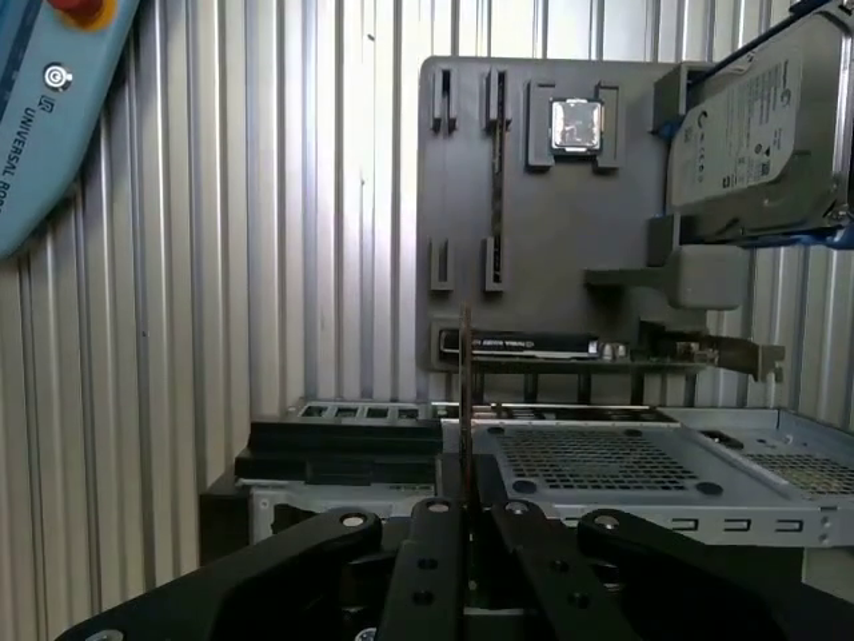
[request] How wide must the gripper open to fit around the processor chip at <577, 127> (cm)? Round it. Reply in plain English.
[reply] The processor chip at <577, 127> is roughly 3 cm across.
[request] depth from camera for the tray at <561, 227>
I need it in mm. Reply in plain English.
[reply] In this image, the depth of the tray at <561, 227> is roughly 362 mm.
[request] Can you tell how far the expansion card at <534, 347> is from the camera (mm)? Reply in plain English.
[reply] The expansion card at <534, 347> has a depth from the camera of 296 mm.
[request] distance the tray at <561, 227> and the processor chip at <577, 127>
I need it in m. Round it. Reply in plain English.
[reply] A straight line from the tray at <561, 227> to the processor chip at <577, 127> would be 0.07 m long.
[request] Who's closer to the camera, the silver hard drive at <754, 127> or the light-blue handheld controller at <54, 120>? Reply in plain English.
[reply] Out of the silver hard drive at <754, 127> and the light-blue handheld controller at <54, 120>, closest to the camera is the silver hard drive.
